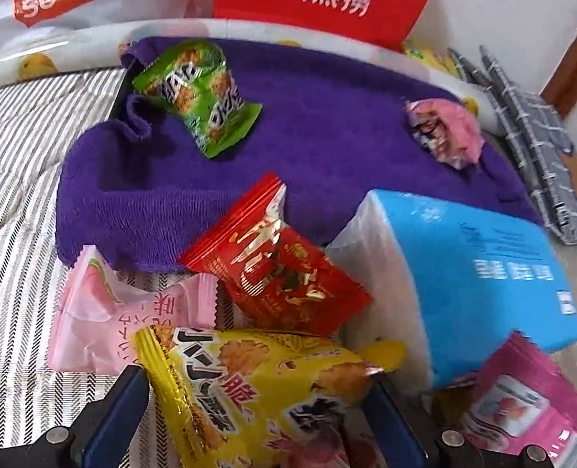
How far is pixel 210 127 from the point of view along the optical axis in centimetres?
18.6

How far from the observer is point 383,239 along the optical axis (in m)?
0.13

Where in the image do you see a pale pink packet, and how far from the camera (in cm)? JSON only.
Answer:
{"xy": [113, 317], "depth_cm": 10.4}

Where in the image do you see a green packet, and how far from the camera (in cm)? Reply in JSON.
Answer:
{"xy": [202, 92], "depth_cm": 17.8}

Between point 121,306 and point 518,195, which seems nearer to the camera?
point 121,306

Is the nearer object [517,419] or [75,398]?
[517,419]

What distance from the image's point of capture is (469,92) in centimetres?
35.5

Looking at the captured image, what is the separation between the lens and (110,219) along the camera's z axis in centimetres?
12.5

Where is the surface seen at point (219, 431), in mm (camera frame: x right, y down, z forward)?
(-21, 61, 85)

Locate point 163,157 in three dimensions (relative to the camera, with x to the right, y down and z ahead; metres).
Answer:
(-0.076, -0.050, 0.187)

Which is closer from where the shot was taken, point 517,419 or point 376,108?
point 517,419

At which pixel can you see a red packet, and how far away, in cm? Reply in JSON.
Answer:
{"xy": [275, 265], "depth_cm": 12.5}

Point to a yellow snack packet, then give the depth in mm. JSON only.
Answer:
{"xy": [249, 406], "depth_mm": 84}

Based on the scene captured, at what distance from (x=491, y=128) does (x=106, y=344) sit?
51.0 cm

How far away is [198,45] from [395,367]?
202mm

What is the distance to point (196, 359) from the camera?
94 millimetres

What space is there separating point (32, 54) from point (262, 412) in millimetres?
351

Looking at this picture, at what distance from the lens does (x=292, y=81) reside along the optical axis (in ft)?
0.93

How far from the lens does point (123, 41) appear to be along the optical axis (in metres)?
0.23

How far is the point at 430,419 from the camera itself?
7.4 cm

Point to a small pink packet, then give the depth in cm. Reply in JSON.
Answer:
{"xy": [443, 132], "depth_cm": 25.3}

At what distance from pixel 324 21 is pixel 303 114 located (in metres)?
0.16

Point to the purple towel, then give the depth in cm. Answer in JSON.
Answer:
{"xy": [301, 150], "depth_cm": 22.5}
